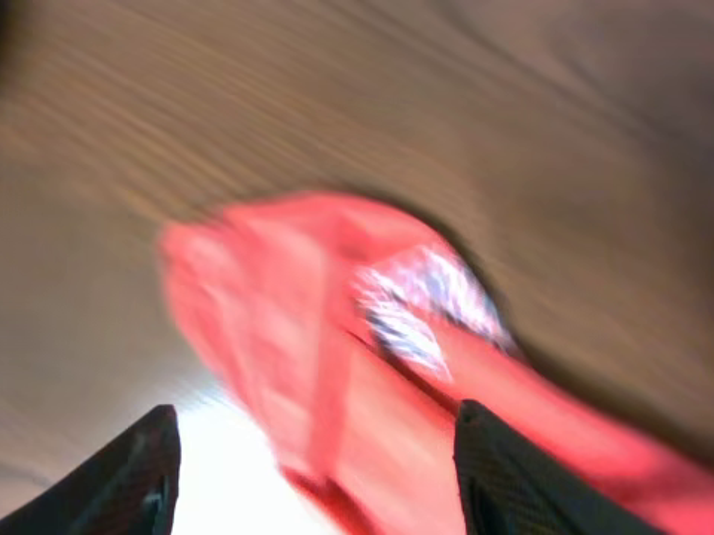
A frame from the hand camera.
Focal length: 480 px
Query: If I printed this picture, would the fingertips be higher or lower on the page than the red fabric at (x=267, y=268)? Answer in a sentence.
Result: The fingertips are lower in the picture.
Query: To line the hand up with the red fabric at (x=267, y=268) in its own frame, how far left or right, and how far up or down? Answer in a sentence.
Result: Aligning the claw with the red fabric at (x=267, y=268) in the gripper's frame takes 33 millimeters to the left and 64 millimeters down.
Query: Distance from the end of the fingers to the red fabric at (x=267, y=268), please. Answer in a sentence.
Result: The Euclidean distance from the gripper fingertips to the red fabric at (x=267, y=268) is 231 millimeters.
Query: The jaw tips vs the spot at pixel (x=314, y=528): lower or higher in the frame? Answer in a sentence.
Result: In the frame, the jaw tips appear higher than the spot at pixel (x=314, y=528).
